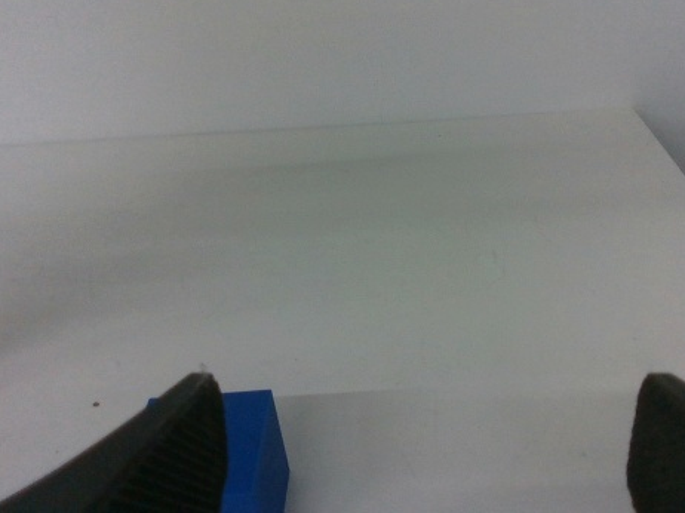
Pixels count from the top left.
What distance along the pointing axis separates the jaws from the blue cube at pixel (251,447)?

approx. 11.0 cm

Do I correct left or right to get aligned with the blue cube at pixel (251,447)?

left

